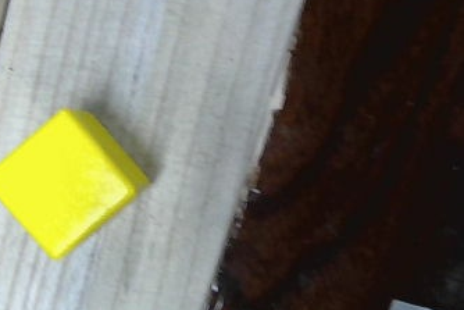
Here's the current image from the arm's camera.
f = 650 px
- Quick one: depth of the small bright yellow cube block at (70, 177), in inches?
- about 11 inches
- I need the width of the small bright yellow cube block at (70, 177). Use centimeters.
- about 5 centimeters
